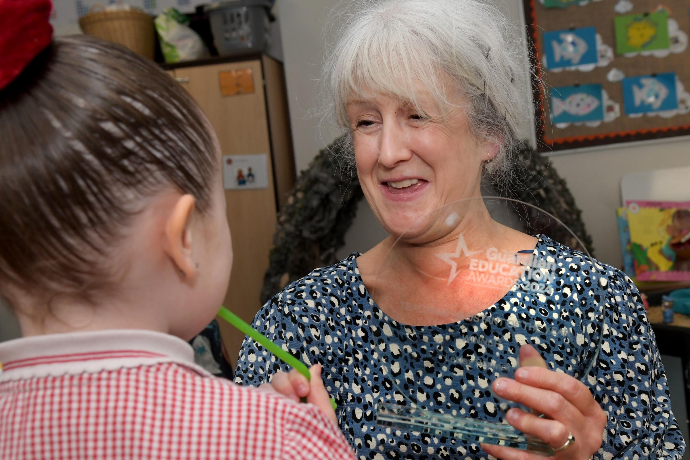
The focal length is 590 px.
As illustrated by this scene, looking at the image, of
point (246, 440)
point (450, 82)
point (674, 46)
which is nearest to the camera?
point (246, 440)

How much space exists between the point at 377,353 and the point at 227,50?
268cm

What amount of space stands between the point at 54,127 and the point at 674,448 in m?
1.06

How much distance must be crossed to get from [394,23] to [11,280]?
76 centimetres

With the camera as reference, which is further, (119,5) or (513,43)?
(119,5)

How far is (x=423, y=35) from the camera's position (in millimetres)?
1029

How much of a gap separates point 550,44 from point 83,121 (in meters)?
3.08

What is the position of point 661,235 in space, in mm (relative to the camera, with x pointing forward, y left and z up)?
(2695, -1437, -23)

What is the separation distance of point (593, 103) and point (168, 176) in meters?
3.05

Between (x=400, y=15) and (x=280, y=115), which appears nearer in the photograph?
(x=400, y=15)

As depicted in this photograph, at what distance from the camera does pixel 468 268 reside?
2.70ft

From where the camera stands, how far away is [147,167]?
1.85ft

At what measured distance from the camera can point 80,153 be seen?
20.9 inches

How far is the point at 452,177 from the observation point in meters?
1.08

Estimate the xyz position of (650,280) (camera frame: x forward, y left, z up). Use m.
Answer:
(2.46, -1.27, -0.21)

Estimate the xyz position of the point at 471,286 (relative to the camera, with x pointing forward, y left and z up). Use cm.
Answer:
(81, -17, -8)

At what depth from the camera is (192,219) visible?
604mm

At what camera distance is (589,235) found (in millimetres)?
2834

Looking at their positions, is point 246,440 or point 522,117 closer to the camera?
point 246,440

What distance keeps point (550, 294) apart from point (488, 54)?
1.52 ft

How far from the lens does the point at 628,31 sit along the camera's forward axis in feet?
10.1

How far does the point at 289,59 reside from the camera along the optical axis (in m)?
3.55

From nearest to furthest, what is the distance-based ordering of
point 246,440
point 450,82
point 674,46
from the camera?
point 246,440 < point 450,82 < point 674,46
